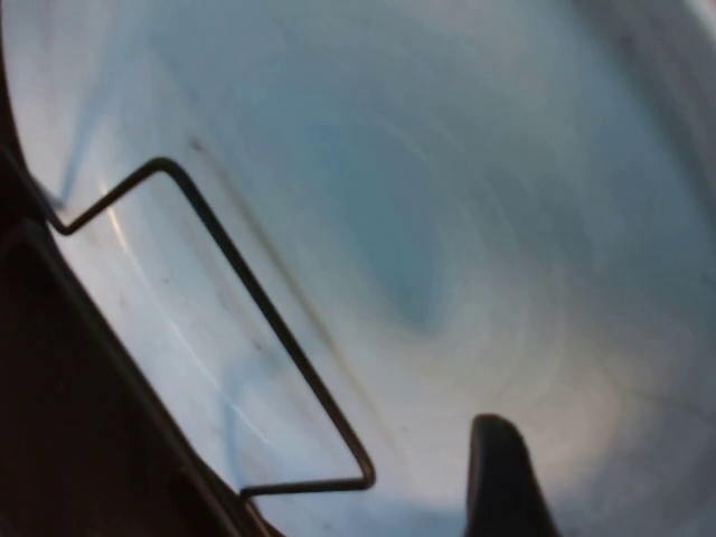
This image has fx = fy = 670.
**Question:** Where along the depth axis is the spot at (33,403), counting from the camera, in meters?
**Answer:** 0.218 meters

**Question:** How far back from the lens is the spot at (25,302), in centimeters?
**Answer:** 22.5 centimeters

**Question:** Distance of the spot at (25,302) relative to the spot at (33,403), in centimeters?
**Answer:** 3.3 centimeters

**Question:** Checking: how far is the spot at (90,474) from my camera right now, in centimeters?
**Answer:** 22.4 centimeters

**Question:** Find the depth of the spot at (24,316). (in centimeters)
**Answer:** 22.3 centimeters

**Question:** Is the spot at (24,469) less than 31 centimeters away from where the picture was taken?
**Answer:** Yes

